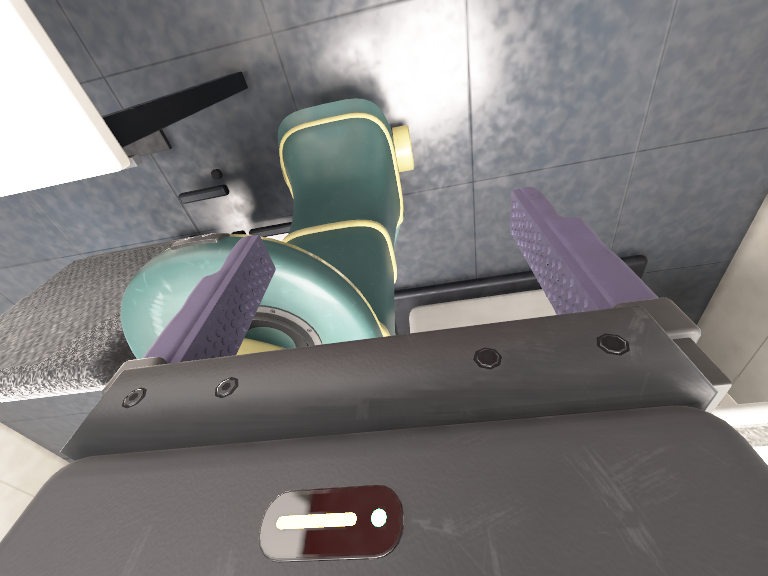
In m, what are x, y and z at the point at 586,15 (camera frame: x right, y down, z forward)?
(0.608, -0.818, 1.002)

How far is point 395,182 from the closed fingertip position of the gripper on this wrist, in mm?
937

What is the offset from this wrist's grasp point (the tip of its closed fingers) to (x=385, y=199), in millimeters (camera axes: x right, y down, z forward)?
(4, -219, 769)

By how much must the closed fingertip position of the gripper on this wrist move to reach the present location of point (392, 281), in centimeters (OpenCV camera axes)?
(2.0, 1.0, 63.6)

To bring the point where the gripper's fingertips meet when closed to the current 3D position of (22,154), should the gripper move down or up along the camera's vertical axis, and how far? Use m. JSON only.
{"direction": "up", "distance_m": 0.192}

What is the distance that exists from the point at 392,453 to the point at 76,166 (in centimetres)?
75.4

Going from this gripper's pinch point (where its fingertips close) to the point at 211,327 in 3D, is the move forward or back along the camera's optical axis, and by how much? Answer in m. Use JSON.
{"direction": "back", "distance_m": 0.041}

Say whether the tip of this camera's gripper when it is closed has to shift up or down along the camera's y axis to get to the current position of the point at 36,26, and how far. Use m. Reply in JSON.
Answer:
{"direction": "up", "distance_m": 0.334}

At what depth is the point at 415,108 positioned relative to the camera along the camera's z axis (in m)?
1.164

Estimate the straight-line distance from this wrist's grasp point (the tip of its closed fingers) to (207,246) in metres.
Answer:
0.294

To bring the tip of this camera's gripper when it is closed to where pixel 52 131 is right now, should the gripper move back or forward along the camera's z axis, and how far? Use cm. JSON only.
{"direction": "forward", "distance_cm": 37.0}

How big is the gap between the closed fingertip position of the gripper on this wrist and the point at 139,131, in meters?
0.732

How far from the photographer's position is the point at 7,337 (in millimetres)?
657

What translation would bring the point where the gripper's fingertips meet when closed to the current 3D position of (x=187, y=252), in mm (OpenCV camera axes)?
(-217, -14, 218)

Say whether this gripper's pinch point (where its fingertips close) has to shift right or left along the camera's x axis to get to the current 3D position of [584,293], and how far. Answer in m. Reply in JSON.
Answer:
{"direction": "right", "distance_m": 0.051}

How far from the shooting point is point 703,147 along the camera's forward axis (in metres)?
1.232

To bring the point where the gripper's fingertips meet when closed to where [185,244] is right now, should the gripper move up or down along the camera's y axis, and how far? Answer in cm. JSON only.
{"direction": "up", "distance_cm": 2.4}

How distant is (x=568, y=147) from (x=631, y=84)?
9.65 inches

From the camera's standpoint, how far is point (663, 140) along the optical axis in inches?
47.99

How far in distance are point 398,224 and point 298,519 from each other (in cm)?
112.6
